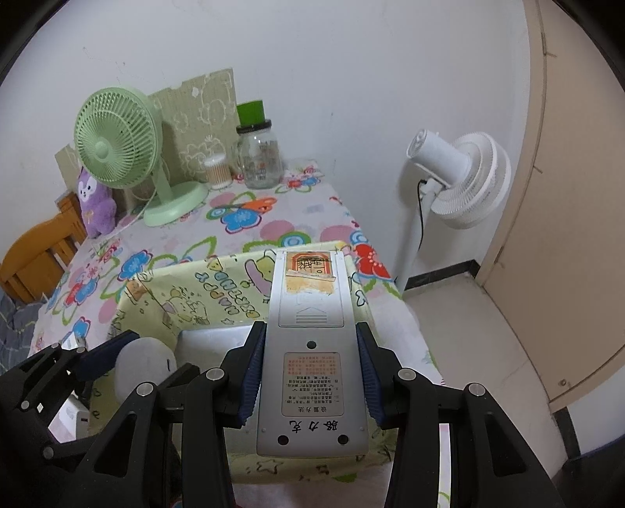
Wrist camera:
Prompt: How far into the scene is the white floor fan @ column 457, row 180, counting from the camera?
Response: 49.4 centimetres

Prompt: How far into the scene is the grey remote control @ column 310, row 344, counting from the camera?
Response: 10.6 centimetres

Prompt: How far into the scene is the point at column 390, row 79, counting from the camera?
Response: 46.3 centimetres

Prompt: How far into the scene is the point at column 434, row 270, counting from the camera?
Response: 110.2 centimetres

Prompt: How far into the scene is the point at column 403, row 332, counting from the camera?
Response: 22.4 centimetres

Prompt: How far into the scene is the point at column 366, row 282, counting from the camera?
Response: 27.6 centimetres

